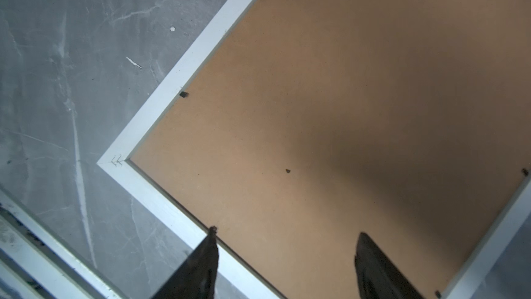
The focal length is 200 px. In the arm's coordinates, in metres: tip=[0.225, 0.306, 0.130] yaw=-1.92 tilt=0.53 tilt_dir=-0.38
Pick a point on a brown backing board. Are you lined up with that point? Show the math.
Brown backing board: pixel (384, 79)
Spot straight below the gripper: (280, 190)
Gap right in the image ≈ 0.100 m
Gap up in the image ≈ 0.097 m
Image right, in the arm's axes = (cos(yaw), sin(yaw)) = (cos(-1.92), sin(-1.92)) = (-0.342, -0.940)
Image up, in the arm's axes = (-sin(yaw), cos(yaw)) = (0.940, -0.342)
Move = gap right * image right + gap up * image up = 0.100 * (-0.342, -0.940) + 0.097 * (0.940, -0.342) = (0.057, -0.127) m
Target = tip + move = (0.225, 0.306) + (0.057, -0.127) = (0.282, 0.179) m
Length of the move = sqrt(0.057^2 + (-0.127)^2) = 0.139 m
Lined up (within 0.02 m)? 0.139 >= 0.02, so no
